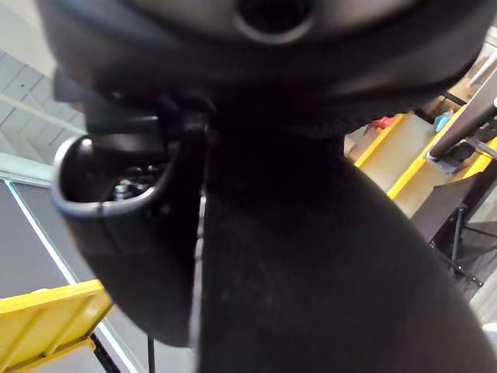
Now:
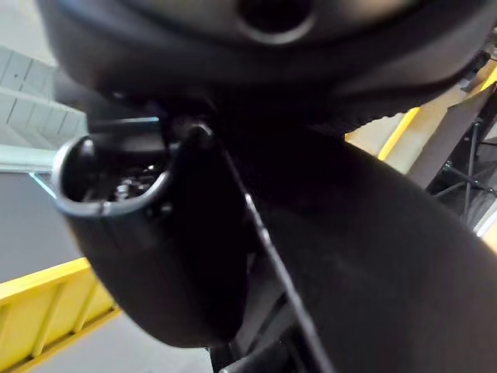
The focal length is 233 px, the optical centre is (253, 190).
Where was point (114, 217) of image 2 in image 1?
on the gripper
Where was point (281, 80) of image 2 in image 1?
on the gripper
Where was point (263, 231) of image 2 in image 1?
moved
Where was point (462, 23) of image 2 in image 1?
on the gripper
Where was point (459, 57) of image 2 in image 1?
moved
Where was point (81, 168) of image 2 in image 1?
on the gripper
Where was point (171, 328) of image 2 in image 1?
on the gripper
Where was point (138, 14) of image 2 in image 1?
on the gripper
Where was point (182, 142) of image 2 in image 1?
on the gripper
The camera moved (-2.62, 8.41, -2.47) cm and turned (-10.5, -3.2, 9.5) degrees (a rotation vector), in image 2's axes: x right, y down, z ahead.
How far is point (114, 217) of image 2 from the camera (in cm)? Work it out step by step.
Same point in image 1: it moves with the camera, so can't triangulate
Estimated depth ≈ 4.5 cm
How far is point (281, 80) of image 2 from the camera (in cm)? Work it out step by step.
Same point in image 1: it moves with the camera, so can't triangulate
Estimated depth ≈ 5.1 cm
